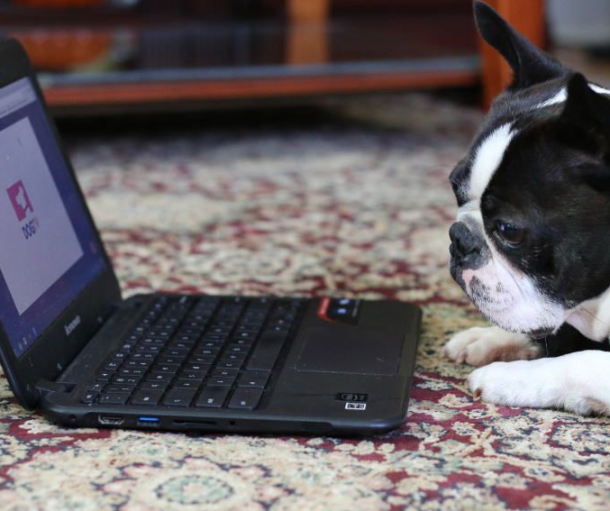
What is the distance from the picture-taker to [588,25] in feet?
15.6

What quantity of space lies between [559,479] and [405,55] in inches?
76.7

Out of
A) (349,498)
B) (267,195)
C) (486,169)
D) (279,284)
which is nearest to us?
(349,498)

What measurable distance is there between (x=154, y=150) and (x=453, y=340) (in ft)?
5.17

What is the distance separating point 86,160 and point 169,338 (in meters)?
1.41

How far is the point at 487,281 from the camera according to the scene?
934 mm

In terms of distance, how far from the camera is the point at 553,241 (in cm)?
86

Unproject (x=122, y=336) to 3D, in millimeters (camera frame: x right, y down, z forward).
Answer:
(-227, 101, 971)

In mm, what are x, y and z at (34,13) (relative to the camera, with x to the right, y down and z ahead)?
(-1316, -1180, 3787)

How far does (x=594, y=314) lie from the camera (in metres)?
0.92

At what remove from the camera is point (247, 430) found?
31.6 inches

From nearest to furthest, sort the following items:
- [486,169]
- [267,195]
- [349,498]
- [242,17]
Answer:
[349,498] < [486,169] < [267,195] < [242,17]

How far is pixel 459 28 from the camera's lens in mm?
3166

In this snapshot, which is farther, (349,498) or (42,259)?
(42,259)

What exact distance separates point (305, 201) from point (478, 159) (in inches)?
38.7

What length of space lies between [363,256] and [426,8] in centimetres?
278

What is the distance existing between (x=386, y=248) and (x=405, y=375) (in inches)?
27.7

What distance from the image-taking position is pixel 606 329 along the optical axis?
90cm

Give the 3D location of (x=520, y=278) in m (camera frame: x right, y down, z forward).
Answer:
(0.25, 0.03, 0.91)

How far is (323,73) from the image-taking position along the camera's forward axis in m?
2.30

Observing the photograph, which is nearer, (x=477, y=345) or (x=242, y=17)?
(x=477, y=345)

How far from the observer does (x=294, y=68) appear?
2301 millimetres

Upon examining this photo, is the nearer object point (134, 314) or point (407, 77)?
point (134, 314)
